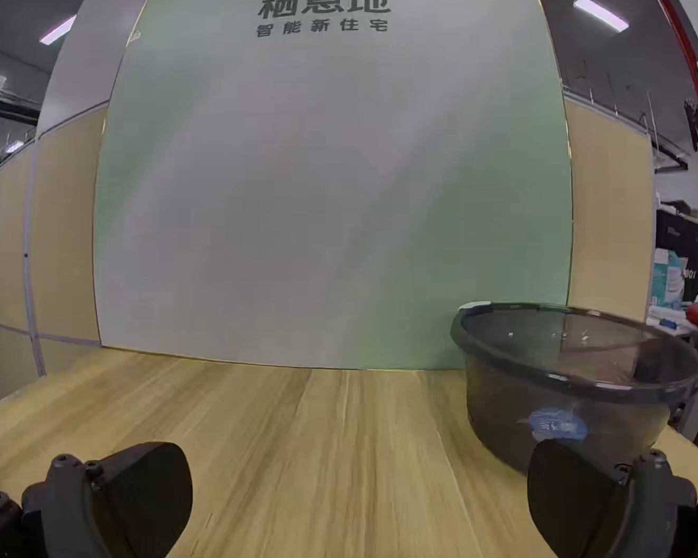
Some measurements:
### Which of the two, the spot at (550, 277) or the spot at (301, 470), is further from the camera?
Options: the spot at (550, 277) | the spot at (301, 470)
the spot at (550, 277)

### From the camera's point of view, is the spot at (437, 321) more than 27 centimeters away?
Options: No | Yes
Yes

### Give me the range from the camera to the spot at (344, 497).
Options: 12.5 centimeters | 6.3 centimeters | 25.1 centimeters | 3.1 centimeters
25.1 centimeters

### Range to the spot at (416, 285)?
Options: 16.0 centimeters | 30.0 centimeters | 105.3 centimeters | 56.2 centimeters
56.2 centimeters

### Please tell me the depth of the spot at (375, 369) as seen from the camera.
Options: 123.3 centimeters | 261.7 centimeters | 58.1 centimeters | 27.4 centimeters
58.1 centimeters

